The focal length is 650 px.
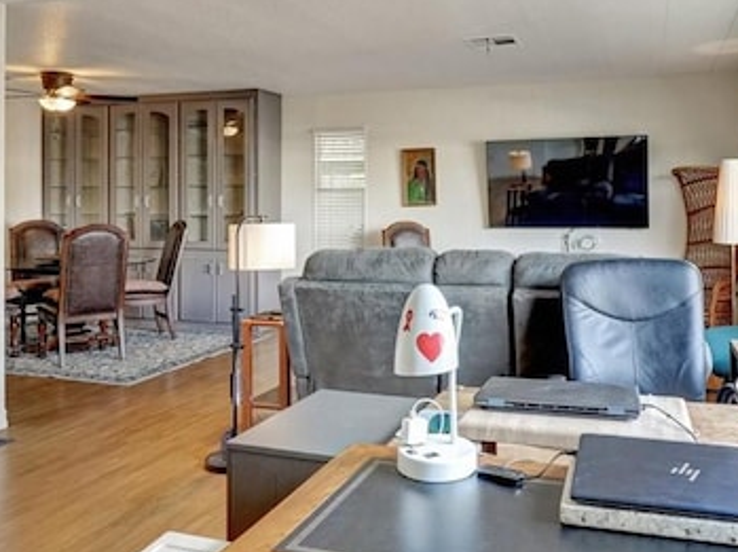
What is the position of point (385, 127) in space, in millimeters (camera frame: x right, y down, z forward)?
(192, -1557, 6732)

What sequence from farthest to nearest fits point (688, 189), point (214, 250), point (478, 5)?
point (214, 250) → point (688, 189) → point (478, 5)

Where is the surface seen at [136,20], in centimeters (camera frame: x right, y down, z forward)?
(-142, -158, 406)

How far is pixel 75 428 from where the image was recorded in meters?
3.88

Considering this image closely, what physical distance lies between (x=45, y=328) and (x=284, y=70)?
3.14 metres

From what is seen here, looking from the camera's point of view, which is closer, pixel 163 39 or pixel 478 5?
pixel 478 5

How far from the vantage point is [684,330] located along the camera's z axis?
2.36 metres

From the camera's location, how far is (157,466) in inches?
129

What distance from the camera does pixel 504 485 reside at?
109 centimetres

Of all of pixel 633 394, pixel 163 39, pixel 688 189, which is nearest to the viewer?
pixel 633 394

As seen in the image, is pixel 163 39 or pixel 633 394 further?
pixel 163 39

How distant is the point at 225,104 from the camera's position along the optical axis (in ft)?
22.2

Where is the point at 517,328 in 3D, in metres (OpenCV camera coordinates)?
(0.67, 0.23, 2.90)

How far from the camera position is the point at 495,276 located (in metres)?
2.93

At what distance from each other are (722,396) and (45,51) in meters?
4.99

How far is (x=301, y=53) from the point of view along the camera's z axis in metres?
4.99

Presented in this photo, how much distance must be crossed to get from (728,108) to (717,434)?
4931 millimetres

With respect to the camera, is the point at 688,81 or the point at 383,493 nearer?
the point at 383,493

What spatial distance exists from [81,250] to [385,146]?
3024 millimetres

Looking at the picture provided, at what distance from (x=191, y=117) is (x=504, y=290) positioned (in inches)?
197

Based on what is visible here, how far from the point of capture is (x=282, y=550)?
0.92 meters

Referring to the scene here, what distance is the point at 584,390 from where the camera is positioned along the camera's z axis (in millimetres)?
1582

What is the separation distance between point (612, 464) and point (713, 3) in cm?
348
